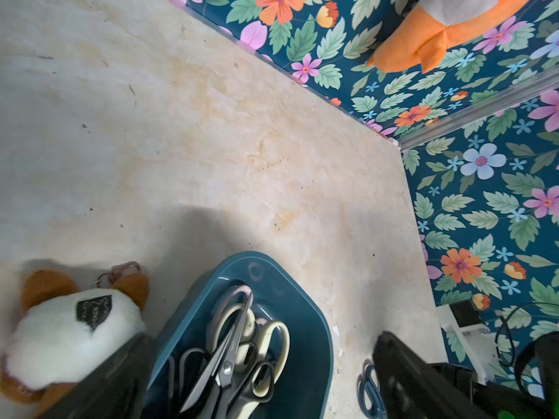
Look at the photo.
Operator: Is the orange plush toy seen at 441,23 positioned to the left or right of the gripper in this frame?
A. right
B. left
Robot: A
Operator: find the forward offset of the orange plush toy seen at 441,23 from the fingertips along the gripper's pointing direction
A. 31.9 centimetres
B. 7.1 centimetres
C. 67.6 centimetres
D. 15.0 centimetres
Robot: A
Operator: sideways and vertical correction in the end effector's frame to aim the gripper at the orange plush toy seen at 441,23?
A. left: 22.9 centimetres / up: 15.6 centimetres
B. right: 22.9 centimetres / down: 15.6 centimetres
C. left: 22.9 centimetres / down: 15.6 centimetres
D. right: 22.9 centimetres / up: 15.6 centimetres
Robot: D
